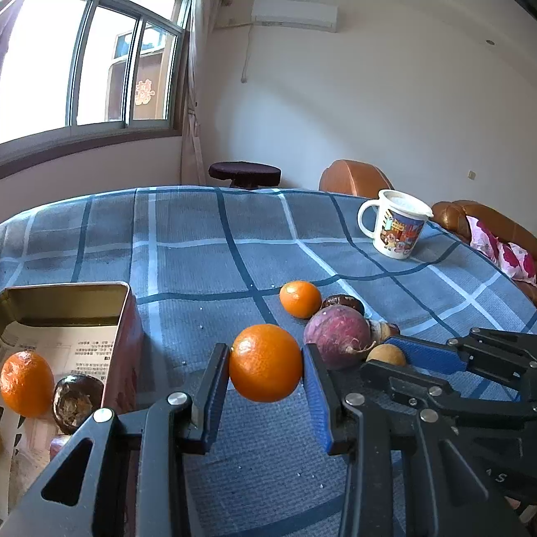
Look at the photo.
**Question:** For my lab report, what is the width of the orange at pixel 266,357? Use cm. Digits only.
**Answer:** 3

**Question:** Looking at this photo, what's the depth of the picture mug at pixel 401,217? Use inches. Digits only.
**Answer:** 14

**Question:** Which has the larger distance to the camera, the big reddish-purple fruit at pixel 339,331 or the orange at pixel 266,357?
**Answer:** big reddish-purple fruit

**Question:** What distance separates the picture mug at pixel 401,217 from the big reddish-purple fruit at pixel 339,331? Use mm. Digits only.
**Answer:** 276

